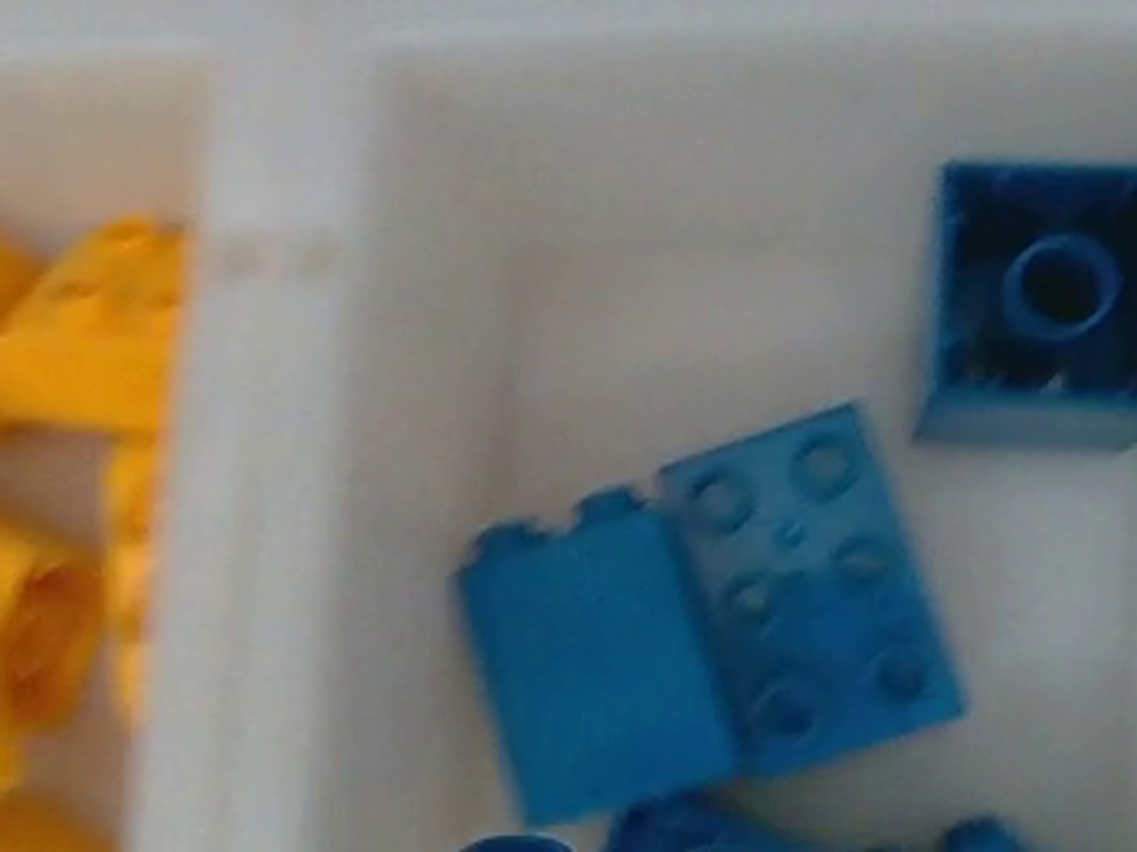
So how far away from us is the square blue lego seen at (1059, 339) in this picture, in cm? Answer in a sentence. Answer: The camera is separated from the square blue lego seen at (1059, 339) by 16.5 centimeters.
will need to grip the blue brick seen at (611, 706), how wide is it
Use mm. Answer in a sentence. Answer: The width of the blue brick seen at (611, 706) is 31 millimeters.
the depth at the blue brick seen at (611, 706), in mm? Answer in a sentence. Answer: Seen from the camera, the blue brick seen at (611, 706) lies at a depth of 177 millimeters.
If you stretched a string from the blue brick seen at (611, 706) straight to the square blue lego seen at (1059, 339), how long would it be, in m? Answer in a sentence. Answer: The segment joining the blue brick seen at (611, 706) and the square blue lego seen at (1059, 339) has a length of 0.076 meters.
